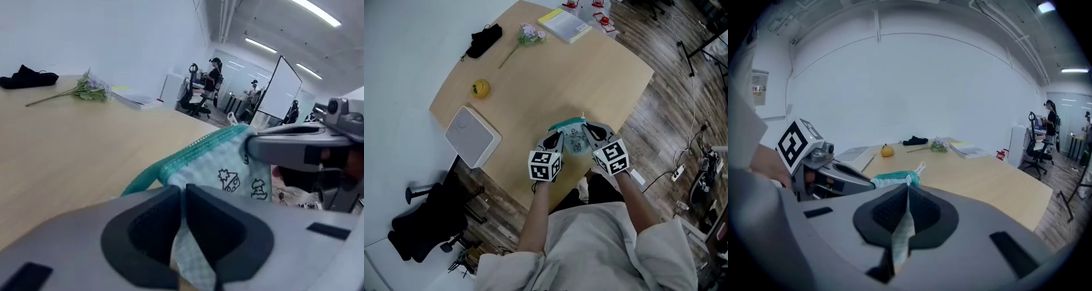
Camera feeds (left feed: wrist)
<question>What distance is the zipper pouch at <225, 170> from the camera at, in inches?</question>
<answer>about 5.1 in</answer>
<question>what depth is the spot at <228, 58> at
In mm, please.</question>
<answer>about 4230 mm</answer>
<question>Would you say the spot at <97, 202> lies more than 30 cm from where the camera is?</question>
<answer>no</answer>
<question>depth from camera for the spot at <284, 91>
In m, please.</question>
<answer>about 1.913 m</answer>
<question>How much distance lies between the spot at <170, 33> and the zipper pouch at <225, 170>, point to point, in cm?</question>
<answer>about 198.9 cm</answer>
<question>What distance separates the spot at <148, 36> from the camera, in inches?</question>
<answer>about 42.3 in</answer>
